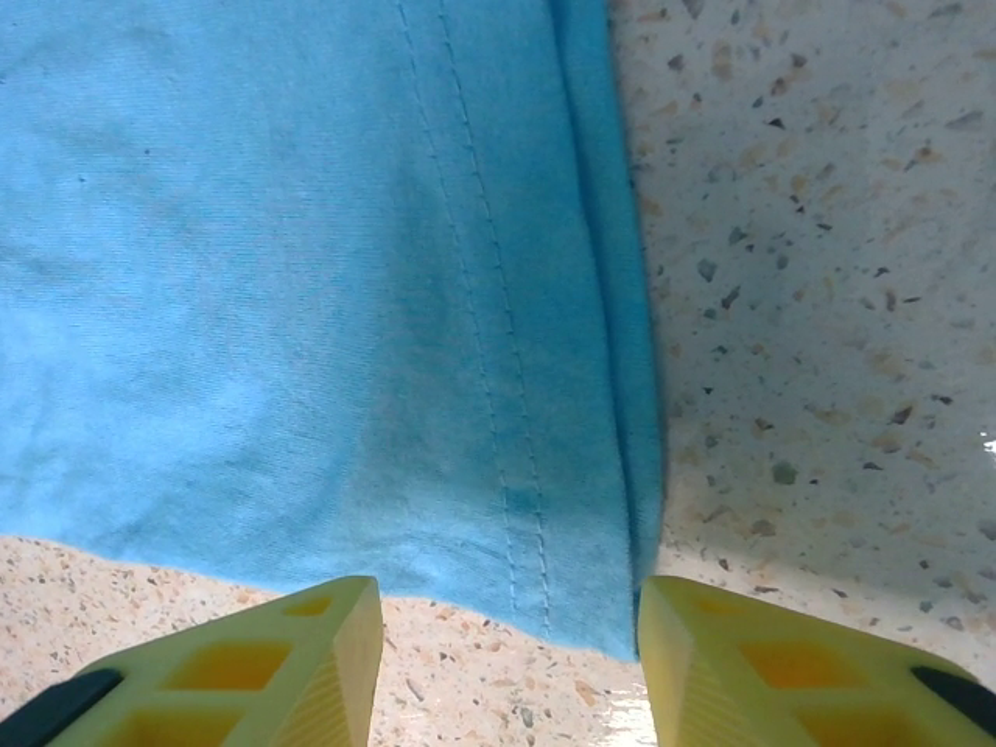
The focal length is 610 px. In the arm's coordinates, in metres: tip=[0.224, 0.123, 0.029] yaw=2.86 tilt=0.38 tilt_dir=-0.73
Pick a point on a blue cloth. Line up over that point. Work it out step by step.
Blue cloth: pixel (322, 302)
Spot straight below the gripper: (544, 542)
Gap right in the picture ≈ -0.042 m
Gap up in the picture ≈ 0.042 m
Picture right, in the arm's axes = (cos(yaw), sin(yaw)) = (cos(2.86), sin(2.86)) = (-0.961, 0.278)
Picture up, in the arm's axes = (-sin(yaw), cos(yaw)) = (-0.278, -0.961)
Move = gap right × picture right + gap up × picture up = -0.042 × (-0.961, 0.278) + 0.042 × (-0.278, -0.961) = (0.029, -0.052) m
Goal = tip + move = (0.224, 0.123) + (0.029, -0.052) = (0.253, 0.071) m
Length of the move = √(0.029² + (-0.052)²) = 0.060 m
Lined up before moving (within 0.02 m)? 0.060 ≥ 0.02, so no
